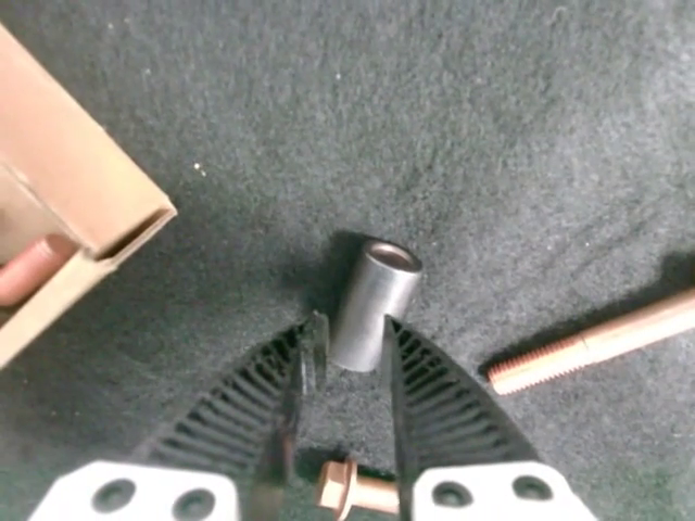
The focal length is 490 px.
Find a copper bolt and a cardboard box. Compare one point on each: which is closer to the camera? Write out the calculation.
Copper bolt: pixel (669, 317), depth ~ 14.5 cm
Cardboard box: pixel (68, 181), depth ~ 11.6 cm
Depths: 11.6 < 14.5
Answer: cardboard box
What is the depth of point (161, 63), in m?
0.127
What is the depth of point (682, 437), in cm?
16.9
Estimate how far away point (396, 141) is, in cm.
13.2
